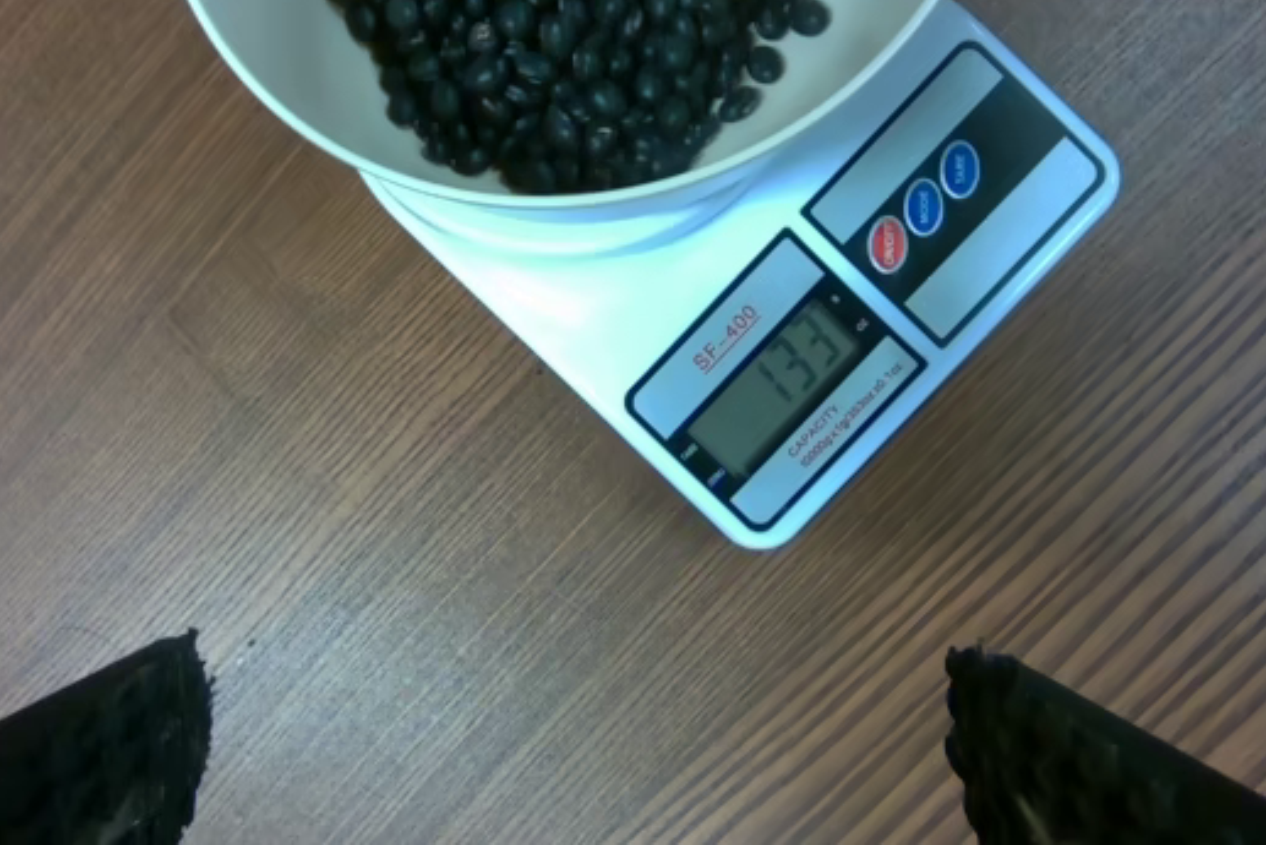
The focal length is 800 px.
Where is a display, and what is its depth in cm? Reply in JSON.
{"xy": [787, 378], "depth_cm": 22.3}
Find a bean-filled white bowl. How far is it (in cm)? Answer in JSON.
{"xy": [287, 47], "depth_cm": 17.9}
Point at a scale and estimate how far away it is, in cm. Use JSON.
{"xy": [755, 334], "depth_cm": 22.2}
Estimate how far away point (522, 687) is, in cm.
24.5
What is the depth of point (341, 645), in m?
0.251
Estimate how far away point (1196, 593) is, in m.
0.227
